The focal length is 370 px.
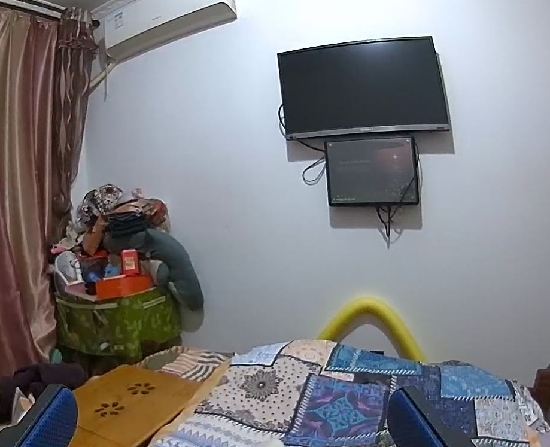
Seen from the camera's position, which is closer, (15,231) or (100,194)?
(15,231)

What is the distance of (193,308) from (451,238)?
1.315m

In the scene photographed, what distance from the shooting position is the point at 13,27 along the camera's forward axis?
1583 mm

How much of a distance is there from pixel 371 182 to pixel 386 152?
0.147 metres

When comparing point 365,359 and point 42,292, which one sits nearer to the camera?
point 365,359

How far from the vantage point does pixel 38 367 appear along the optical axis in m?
0.948

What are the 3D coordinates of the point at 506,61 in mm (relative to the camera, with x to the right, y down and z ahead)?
(1081, -796, 1356)

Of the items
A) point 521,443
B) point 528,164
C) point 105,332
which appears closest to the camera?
point 521,443

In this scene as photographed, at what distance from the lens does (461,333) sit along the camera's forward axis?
147.8 cm

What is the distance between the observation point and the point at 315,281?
1.702 metres

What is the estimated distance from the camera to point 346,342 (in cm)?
163.6

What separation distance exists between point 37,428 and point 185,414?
78.8 centimetres

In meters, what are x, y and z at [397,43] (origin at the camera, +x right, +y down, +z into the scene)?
(0.558, -0.819, 1.460)

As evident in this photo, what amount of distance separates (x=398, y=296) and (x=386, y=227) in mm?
312

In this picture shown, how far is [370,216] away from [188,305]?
3.333 ft

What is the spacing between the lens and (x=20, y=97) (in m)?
1.665

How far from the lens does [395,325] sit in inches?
60.66

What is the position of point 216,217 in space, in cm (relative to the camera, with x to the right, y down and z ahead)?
(-29.2, -3.2, 185.8)

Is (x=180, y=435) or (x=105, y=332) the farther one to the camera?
(x=105, y=332)

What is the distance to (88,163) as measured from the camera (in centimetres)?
215.8

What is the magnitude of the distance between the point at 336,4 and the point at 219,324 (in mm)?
1765

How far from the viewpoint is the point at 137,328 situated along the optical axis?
1.571 metres

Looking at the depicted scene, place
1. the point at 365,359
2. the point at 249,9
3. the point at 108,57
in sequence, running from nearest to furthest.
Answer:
the point at 365,359
the point at 249,9
the point at 108,57
